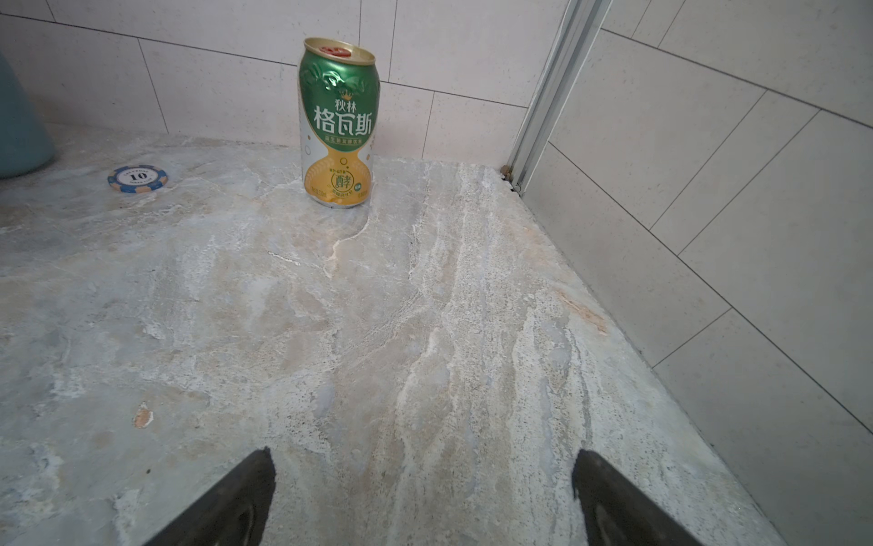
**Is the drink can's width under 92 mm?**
Yes

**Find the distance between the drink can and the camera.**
242 mm

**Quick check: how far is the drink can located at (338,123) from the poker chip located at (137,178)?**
188 mm

